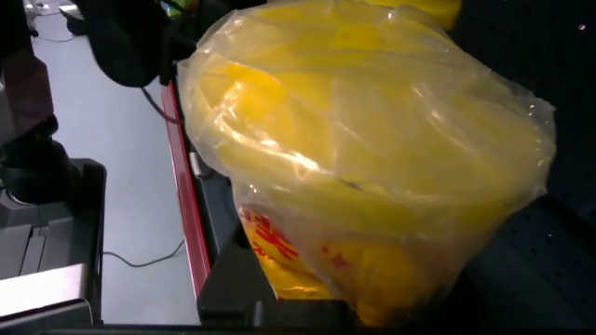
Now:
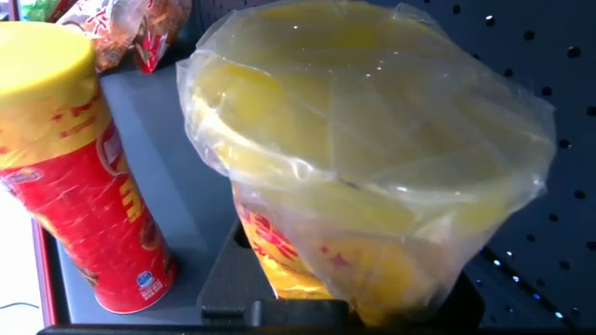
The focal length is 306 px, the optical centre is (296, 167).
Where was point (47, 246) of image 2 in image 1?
[200, 217]
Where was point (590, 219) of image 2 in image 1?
out of view
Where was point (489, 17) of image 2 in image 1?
out of view
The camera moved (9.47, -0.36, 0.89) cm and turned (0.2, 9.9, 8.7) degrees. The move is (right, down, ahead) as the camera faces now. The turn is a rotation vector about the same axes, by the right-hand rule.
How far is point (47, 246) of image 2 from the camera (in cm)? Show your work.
Same point in image 1: (200, 217)
Lens distortion: small
With the camera's turn undone = (200, 217) rotated by (-0.2, -9.9, -8.7) degrees = (148, 241)
Parallax in x = 148 − 47 = 101 px
Pixels from centre = 148 − 296 = -148 px
Depth = (focal length × move right − pixels from centre × move ahead) / parallax = (306 × 9.47 − (-148) × 0.89) / 101 = (2897.82 − (-131.72)) / 101 = 3029.54 / 101 = 30.0 cm
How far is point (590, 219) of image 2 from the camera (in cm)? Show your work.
Same point in image 1: out of view, so can't triangulate
Depth ≈ 18.8 cm
